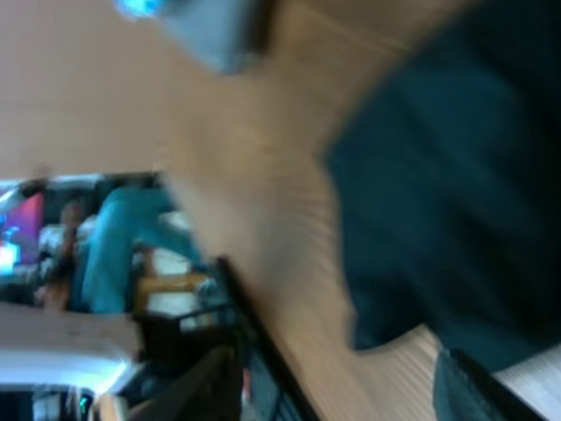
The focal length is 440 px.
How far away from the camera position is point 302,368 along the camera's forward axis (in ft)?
1.582

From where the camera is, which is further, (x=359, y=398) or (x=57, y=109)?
(x=57, y=109)

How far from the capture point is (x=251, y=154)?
0.591 m

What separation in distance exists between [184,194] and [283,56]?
16.13 inches

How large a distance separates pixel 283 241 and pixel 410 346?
0.218m

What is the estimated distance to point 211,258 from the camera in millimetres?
724

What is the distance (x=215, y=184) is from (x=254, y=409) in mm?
339

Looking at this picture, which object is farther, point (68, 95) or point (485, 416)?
point (68, 95)

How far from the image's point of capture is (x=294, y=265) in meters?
0.497

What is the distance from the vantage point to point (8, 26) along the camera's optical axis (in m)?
0.943

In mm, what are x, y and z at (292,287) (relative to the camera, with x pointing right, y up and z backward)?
(15, -86, -500)

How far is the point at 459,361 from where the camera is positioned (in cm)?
7.9

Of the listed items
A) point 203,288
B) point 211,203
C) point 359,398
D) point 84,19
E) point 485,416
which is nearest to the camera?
point 485,416

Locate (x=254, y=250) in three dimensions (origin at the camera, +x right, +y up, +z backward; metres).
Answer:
(-0.031, -0.052, -0.587)

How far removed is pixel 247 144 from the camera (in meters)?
0.604

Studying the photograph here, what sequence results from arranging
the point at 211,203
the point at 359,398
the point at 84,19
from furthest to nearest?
1. the point at 84,19
2. the point at 211,203
3. the point at 359,398

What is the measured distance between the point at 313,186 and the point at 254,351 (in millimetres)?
215

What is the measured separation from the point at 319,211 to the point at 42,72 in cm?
81.3

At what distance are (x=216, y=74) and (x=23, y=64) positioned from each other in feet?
1.679

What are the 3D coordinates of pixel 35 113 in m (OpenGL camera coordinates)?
(-0.520, 0.209, -1.017)

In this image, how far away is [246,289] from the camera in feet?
1.994

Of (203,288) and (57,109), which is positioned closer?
(203,288)

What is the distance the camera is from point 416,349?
1.093 ft
